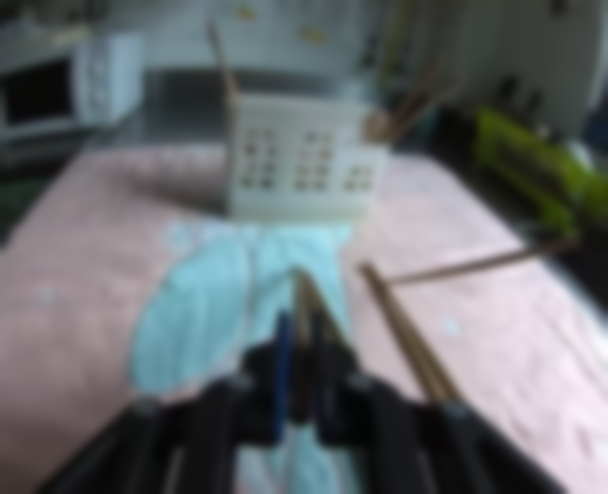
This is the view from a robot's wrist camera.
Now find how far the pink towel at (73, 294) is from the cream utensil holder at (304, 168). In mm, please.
277
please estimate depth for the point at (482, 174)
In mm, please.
759
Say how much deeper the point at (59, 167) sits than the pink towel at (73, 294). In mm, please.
264
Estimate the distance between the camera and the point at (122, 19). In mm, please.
695
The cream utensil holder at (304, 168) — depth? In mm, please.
338
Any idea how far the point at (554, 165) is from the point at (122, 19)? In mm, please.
1356
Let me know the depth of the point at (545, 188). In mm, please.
569
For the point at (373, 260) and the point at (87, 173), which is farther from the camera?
point at (87, 173)
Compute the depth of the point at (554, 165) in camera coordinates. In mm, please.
537
